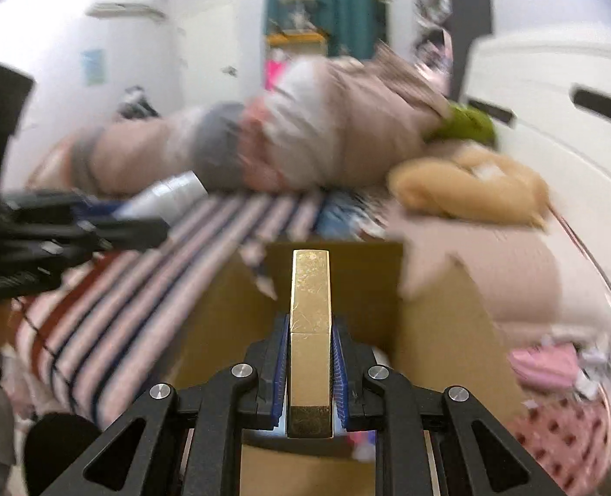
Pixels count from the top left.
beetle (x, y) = No beetle in view
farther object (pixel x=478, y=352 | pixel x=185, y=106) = Pixel x=185, y=106
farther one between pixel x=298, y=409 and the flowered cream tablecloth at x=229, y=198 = No flowered cream tablecloth in view
